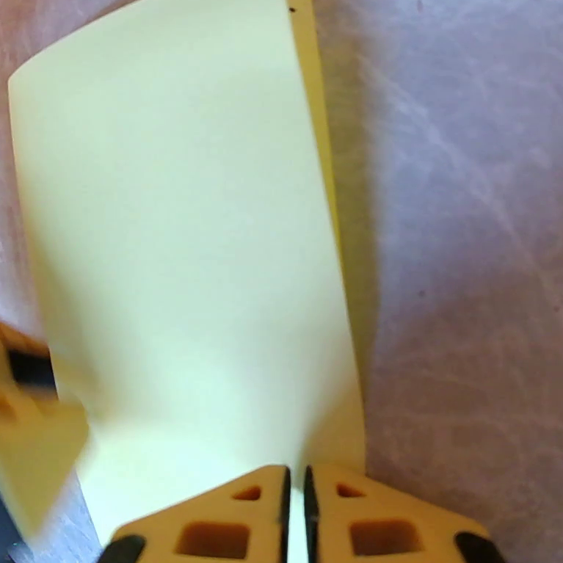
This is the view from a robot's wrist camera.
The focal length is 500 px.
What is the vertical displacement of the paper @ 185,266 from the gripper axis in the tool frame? up by 2.9 cm
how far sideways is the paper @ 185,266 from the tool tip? left by 2.4 cm
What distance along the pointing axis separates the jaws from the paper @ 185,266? 3.0 cm
